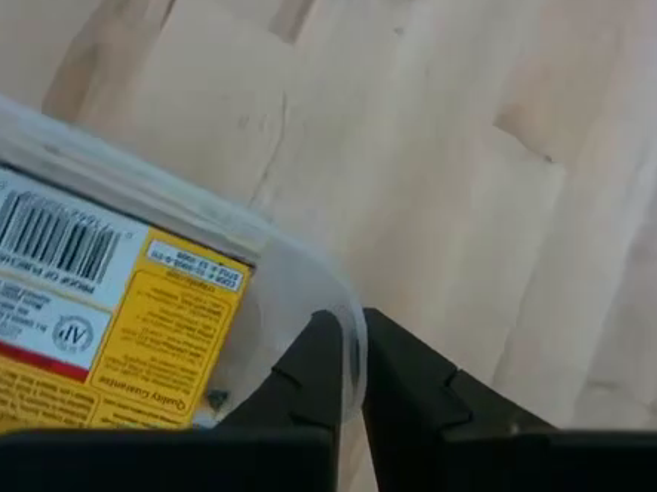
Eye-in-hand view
measured depth of the point at [353, 135]	7.3 inches
est. distance the point at [189, 360] to the point at [408, 415]	2.9 inches
closer to camera (the point at [408, 415] vs the point at [54, 206])	the point at [408, 415]
more distant of the point at [601, 54] / the point at [140, 301]	the point at [601, 54]
distance from camera to the point at [435, 307]	7.8 inches
viewer distance to the point at [189, 360]	4.9 inches
point-to-point distance the point at [435, 307]–the point at [353, 135]	3.0 inches
